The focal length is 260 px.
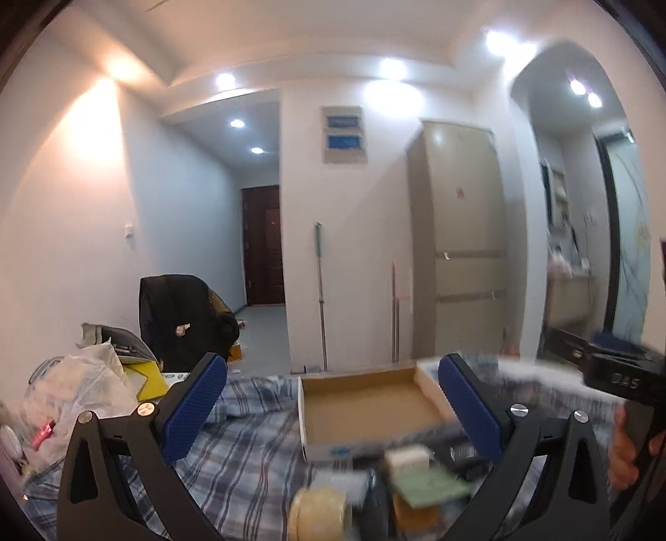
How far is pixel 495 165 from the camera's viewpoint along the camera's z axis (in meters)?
1.248

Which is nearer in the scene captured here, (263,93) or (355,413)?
(355,413)

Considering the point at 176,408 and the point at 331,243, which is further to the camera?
the point at 331,243

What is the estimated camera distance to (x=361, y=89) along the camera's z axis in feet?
5.450

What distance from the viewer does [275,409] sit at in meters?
0.415

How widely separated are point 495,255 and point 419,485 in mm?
1485

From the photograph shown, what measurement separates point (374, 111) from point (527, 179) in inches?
50.26

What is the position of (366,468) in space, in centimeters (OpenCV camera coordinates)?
(4.2, 23.9, 25.9)

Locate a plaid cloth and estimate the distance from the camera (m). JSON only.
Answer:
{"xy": [245, 449], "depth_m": 0.305}

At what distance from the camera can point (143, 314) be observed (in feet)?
4.075

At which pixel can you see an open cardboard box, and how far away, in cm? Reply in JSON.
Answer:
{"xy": [366, 405], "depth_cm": 41.9}

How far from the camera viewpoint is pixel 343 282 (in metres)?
1.837

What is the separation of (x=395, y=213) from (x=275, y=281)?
308.3 cm

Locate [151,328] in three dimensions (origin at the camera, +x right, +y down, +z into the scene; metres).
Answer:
(-1.088, 0.287, 1.233)

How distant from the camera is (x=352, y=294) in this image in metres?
1.843

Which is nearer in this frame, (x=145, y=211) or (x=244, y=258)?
(x=145, y=211)

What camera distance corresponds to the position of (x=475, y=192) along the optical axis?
50.24 inches

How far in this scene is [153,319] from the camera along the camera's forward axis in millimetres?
1239

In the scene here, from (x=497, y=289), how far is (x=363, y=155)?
4.356 feet
